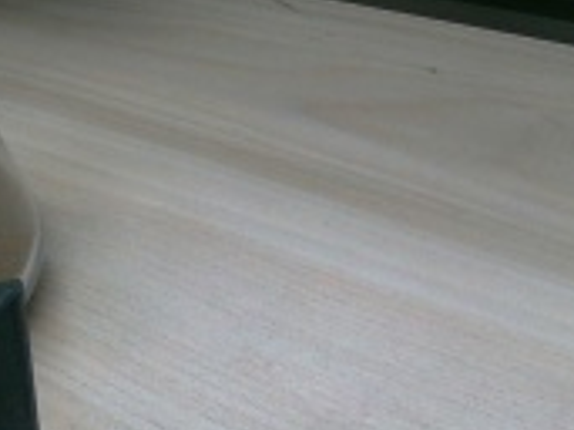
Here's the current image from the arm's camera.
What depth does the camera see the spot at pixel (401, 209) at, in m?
0.229 metres

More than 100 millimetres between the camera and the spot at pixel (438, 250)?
yes

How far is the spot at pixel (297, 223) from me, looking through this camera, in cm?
22.7 centimetres

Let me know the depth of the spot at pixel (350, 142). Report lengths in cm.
25.6 centimetres

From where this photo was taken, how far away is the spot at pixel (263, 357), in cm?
19.0 centimetres

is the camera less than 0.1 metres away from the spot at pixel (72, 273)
no

